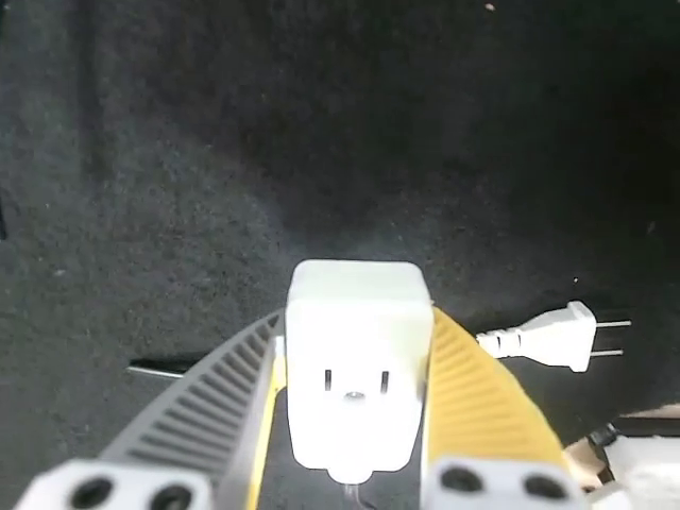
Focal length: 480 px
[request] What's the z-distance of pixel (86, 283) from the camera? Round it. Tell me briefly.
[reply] The depth of pixel (86, 283) is 17 centimetres.
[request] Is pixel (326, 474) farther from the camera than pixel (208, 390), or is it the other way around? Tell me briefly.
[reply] Between pixel (208, 390) and pixel (326, 474), the one that lies farther from the camera is pixel (326, 474).
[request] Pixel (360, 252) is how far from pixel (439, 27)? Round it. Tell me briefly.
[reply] Pixel (439, 27) and pixel (360, 252) sit about 7 centimetres from each other.
